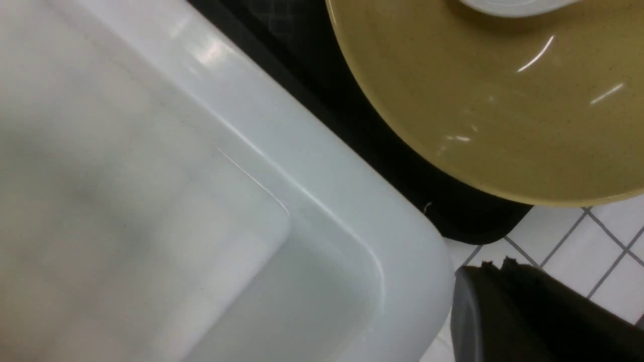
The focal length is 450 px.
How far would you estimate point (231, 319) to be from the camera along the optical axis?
26.6cm

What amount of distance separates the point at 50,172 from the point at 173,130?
0.07m

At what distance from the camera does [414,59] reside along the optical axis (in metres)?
0.26

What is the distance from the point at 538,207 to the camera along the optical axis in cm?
28.9

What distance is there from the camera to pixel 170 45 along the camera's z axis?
120 mm

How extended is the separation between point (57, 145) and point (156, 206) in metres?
0.06

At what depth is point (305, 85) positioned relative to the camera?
248mm

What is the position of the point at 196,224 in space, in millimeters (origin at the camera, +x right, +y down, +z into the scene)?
(-73, 22, 261)

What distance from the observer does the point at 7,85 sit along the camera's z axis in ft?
0.80

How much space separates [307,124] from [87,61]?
0.18 metres

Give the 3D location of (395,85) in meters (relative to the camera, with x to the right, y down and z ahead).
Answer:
(0.036, -0.051, 0.231)

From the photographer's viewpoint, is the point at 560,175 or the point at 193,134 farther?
the point at 193,134

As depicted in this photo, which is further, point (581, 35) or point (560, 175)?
point (581, 35)

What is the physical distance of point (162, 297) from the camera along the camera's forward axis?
260 millimetres

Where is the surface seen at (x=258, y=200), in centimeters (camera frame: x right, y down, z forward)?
(-3.8, 0.8, 26.5)

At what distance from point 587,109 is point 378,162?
4.62 inches

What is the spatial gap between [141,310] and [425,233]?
0.634 feet

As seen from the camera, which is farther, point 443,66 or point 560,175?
point 443,66

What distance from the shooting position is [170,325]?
0.857 feet

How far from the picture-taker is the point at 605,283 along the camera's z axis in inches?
11.71

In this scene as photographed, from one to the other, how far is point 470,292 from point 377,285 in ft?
0.15
